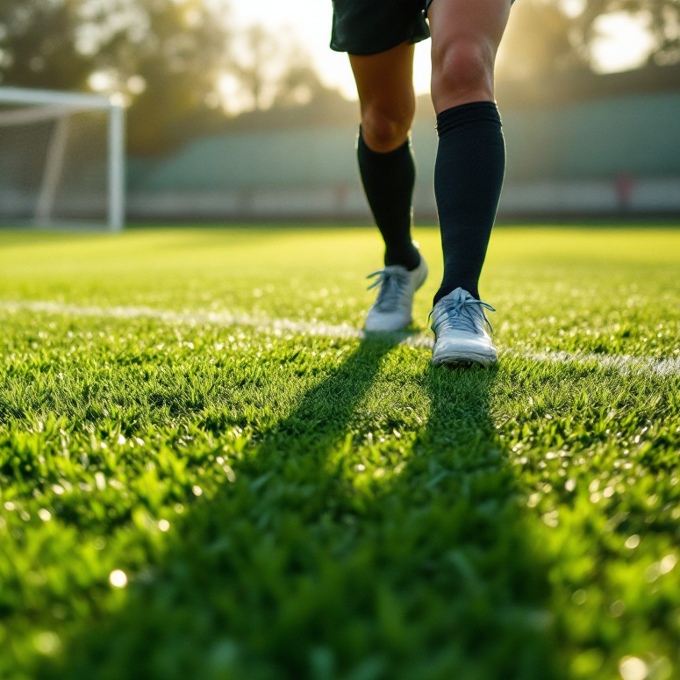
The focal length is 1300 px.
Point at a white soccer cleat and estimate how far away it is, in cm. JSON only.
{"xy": [395, 297], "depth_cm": 283.7}
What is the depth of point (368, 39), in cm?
255.1
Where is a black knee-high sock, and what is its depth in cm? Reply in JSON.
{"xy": [468, 189], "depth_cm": 239.1}
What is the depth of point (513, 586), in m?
1.52
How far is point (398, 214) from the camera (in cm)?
286.3
